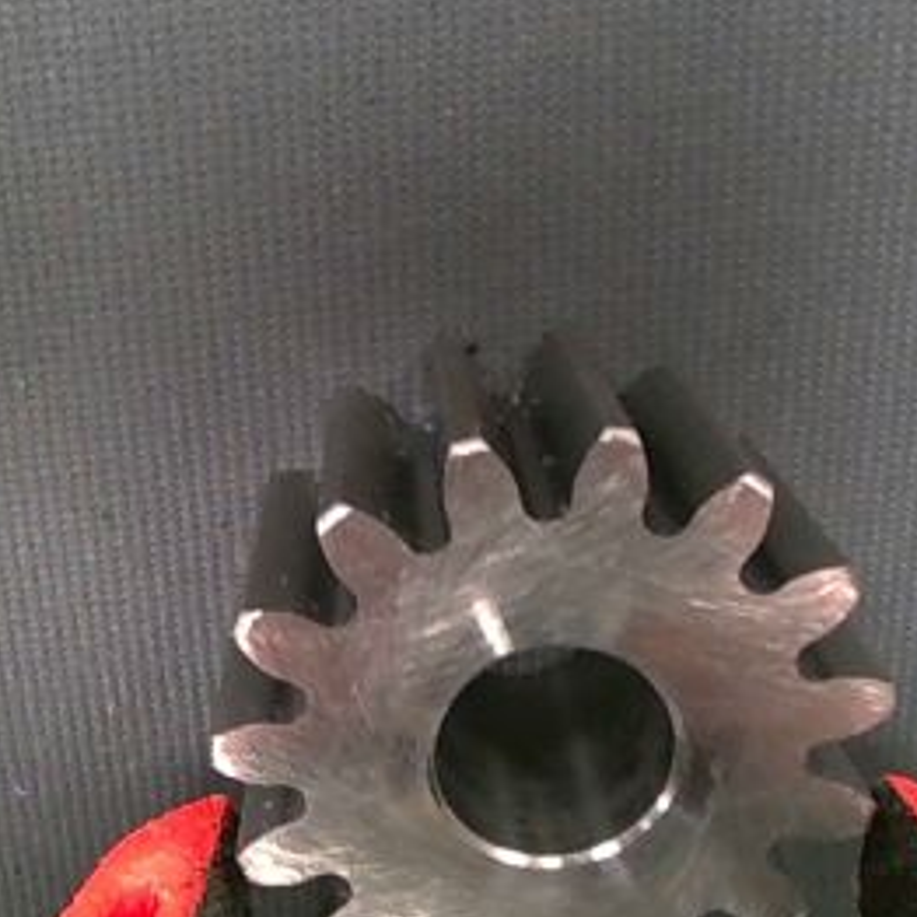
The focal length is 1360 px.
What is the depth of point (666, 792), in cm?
8.5
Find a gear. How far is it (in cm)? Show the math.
Position in the image: (526, 624)
Edge pixels: (241, 619), (814, 748)
Size in the image = sqrt((814 - 241)^2 + (748 - 619)^2) = 587 px
Real size: about 3.6 cm
Depth = focal length * real size / size in the image = 1360 * 3.6 / 587 = 8.3 cm
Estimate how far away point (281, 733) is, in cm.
8.0
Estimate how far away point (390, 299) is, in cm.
9.5
